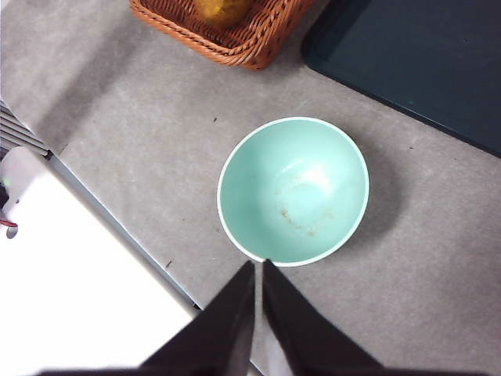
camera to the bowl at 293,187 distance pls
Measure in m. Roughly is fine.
Close to 0.33 metres.
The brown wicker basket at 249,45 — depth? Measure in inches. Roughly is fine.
The depth is 12 inches.
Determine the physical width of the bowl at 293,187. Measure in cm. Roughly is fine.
Roughly 12 centimetres.
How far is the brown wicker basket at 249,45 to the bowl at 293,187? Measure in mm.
Roughly 134 millimetres in a straight line.
